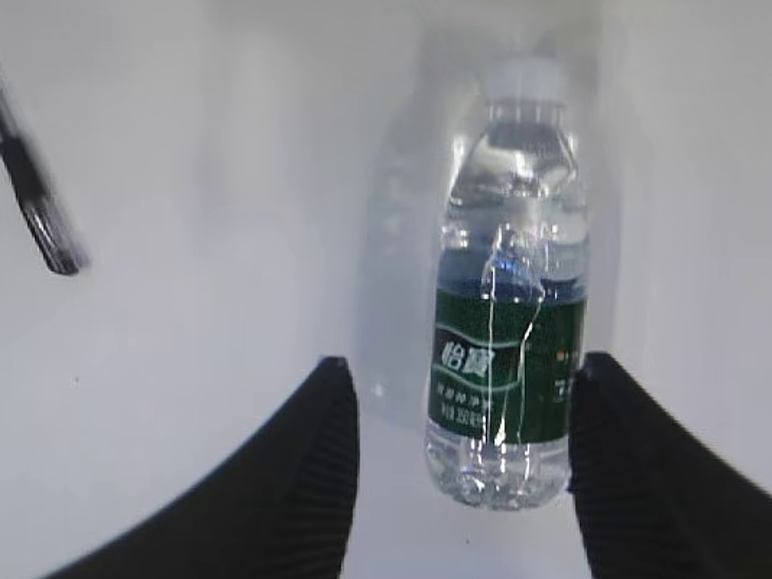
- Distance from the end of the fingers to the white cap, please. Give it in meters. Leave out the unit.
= 0.169
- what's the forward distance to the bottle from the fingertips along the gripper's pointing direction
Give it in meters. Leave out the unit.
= 0.130
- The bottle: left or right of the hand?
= right
